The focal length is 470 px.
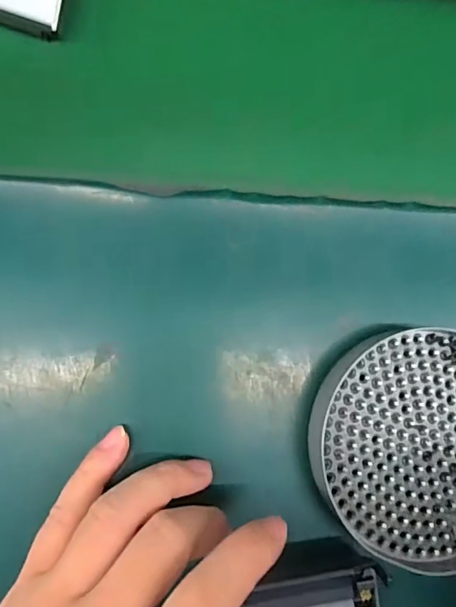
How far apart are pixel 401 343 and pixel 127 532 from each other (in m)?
0.157

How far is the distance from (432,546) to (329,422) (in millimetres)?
80

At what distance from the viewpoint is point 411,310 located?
261 mm

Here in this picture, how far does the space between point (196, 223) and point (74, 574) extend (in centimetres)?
16.3

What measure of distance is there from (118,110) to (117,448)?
0.184m

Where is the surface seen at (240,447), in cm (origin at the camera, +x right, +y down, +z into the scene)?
(0.6, 7.3, 24.1)

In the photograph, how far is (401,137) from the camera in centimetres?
28.9

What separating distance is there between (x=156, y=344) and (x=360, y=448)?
0.113 metres

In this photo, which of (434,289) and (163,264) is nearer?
(163,264)

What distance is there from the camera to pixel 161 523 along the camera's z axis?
19.2cm

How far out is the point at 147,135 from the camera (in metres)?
0.276

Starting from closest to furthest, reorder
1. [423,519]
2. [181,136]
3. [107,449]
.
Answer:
[107,449], [423,519], [181,136]

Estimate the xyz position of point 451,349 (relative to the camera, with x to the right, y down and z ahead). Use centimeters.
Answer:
(11.4, 2.4, 24.8)

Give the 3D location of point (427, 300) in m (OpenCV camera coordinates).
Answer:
(0.107, -0.002, 0.262)

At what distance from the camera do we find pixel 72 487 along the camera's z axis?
21.0cm

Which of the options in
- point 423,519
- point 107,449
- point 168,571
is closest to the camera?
point 168,571

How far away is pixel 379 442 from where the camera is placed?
240 millimetres

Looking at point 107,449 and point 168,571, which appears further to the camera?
point 107,449

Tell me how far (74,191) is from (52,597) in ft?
0.577

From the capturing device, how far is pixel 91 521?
193 mm

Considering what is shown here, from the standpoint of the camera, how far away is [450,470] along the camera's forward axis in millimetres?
244

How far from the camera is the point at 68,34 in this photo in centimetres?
24.8

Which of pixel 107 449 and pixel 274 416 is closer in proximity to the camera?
pixel 107 449
